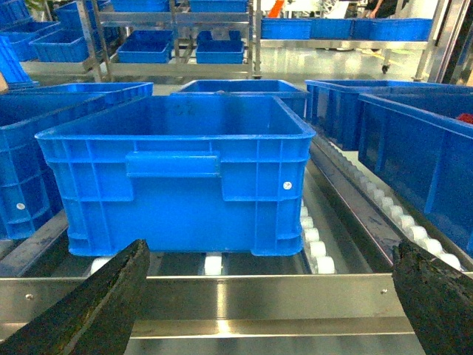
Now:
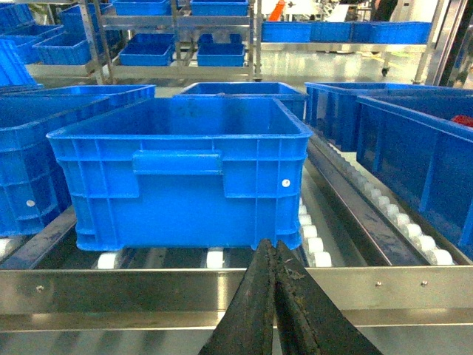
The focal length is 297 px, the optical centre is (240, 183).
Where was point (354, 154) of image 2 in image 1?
[356, 153]
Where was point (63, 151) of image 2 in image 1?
[53, 152]
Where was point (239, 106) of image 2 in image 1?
[238, 104]
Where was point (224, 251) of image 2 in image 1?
[222, 256]
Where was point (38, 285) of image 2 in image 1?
[27, 293]
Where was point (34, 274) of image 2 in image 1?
[22, 282]
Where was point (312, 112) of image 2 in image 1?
[313, 110]
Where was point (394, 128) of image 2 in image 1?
[398, 127]
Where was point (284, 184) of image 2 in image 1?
[285, 187]
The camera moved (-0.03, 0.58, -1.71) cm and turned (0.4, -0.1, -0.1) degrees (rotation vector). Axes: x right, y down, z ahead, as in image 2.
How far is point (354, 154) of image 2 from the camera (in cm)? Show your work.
In image 1: (356, 153)
Lens distortion: small
With the camera's turn undone = (356, 153) rotated by (-0.4, 0.1, 0.1) degrees = (357, 155)
Disparity in x = 357 - 354 = 3 px, too small to triangulate
Depth by eye ≈ 93.4 cm
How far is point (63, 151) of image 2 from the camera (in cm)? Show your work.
In image 1: (53, 152)
Lens distortion: small
With the camera's turn undone = (53, 152) rotated by (-0.4, 0.1, 0.1) degrees = (54, 154)
Disparity in x = 54 - 63 = -9 px, too small to triangulate
Depth by eye ≈ 35.5 cm
